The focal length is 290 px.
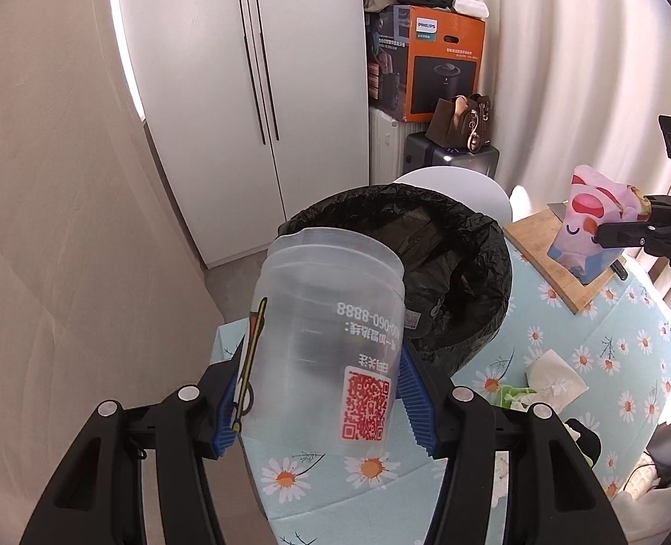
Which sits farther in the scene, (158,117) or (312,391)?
(158,117)

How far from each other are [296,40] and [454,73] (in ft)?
2.253

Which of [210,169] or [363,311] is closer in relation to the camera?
[363,311]

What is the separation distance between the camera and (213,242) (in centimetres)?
143.0

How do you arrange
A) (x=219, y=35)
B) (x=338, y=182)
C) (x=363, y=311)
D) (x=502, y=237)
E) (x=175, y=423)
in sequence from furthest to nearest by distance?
(x=338, y=182) > (x=219, y=35) > (x=502, y=237) > (x=363, y=311) > (x=175, y=423)

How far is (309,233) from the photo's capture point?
0.099 m

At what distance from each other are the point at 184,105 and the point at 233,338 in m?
1.009

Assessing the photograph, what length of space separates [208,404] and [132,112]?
112.7 cm

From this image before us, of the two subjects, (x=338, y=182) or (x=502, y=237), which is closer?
(x=502, y=237)

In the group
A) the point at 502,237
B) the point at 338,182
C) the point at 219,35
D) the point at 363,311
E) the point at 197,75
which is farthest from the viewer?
the point at 338,182

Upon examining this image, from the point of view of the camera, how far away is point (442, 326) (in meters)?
0.396

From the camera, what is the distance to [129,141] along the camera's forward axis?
2.160 feet

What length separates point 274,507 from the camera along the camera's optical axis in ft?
0.852

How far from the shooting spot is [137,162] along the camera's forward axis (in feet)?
2.319

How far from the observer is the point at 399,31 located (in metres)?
0.818

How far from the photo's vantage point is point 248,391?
0.241 ft

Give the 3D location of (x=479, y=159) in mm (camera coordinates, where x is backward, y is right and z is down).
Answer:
(-1065, 623, -476)

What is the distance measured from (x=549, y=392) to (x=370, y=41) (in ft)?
4.672

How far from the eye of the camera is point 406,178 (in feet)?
1.968

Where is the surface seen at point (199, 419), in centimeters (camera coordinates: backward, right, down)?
(-6.7, -3.8, 4.2)

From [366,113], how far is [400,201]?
112.7cm

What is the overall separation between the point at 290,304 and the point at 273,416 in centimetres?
3.3

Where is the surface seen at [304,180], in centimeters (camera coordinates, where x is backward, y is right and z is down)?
(-139.7, -15.4, -46.3)
